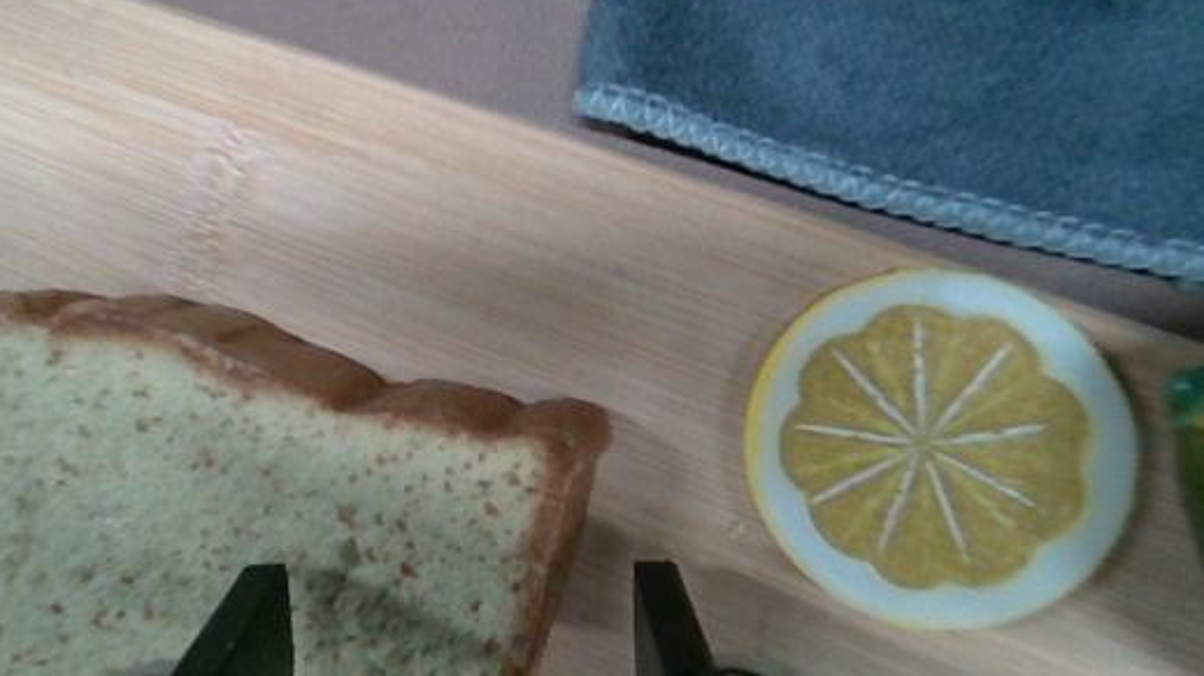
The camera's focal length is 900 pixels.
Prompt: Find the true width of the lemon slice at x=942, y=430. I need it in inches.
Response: roughly 2.3in

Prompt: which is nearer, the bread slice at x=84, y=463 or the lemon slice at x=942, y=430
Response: the lemon slice

